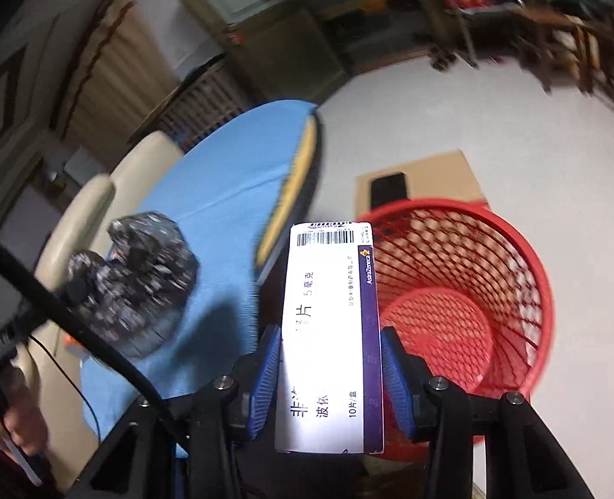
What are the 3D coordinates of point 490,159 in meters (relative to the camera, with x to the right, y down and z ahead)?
(0.777, -0.399, 0.900)

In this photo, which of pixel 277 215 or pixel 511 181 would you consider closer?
pixel 277 215

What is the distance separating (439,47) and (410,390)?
2651 mm

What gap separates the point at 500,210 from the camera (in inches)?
30.15

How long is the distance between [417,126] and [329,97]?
1150mm

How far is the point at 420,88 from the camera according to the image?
1.501 metres

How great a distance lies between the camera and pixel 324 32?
6.010ft

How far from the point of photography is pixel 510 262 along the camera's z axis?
19.9 centimetres

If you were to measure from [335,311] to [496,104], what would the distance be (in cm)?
162.0

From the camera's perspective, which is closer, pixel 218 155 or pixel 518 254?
pixel 518 254

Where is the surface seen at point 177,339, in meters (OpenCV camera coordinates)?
(-0.151, 0.102, 0.271)

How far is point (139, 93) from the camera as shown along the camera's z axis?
2459 millimetres

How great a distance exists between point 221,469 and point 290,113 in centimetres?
54.1

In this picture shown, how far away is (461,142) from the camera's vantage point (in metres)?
1.042

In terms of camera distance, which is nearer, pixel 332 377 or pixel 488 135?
pixel 332 377

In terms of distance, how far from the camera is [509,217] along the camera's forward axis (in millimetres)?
734

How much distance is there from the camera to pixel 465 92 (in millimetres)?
1238

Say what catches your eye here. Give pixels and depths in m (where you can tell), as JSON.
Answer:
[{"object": "bag", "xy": [136, 286]}, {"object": "basket", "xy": [475, 251], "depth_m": 0.245}, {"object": "cardboard sheet", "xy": [444, 177], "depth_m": 0.413}, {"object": "cream chair", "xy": [84, 216]}]
